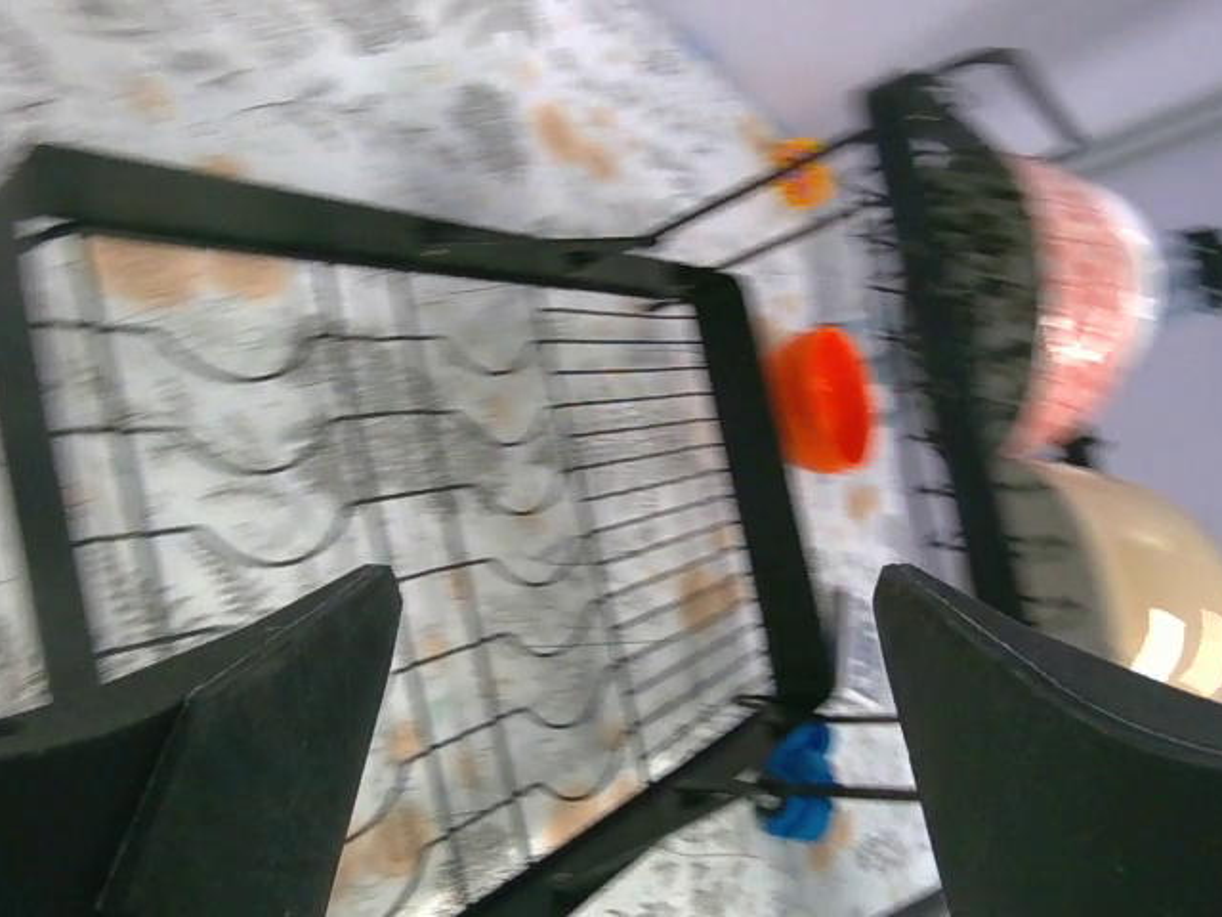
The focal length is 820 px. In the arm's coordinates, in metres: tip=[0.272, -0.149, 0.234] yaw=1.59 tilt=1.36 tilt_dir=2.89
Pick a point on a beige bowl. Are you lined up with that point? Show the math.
Beige bowl: pixel (1169, 625)
Where the gripper would land if lowered straight down: (134, 661)
Error right in the image ≈ 0.185 m
Error up in the image ≈ 0.008 m
Image right, in the arm's axes = (cos(yaw), sin(yaw)) = (cos(1.59), sin(1.59)) = (-0.019, 1.000)
Image up, in the arm's axes = (-sin(yaw), cos(yaw)) = (-1.000, -0.019)
Move = error right * image right + error up * image up = 0.185 * (-0.019, 1.000) + 0.008 * (-1.000, -0.019) = (-0.012, 0.185) m
New position = tip + move = (0.272, -0.149) + (-0.012, 0.185) = (0.260, 0.036) m
Distance to move = sqrt((-0.012)^2 + 0.185^2) = 0.185 m
Lined up (within 0.02 m)? 0.185 >= 0.02, so no
